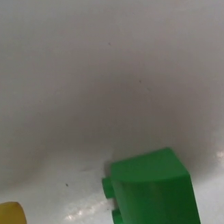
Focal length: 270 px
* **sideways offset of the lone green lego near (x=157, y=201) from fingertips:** right 0.003 m
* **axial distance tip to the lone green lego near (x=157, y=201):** 0.006 m
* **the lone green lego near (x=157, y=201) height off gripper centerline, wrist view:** up 0.001 m
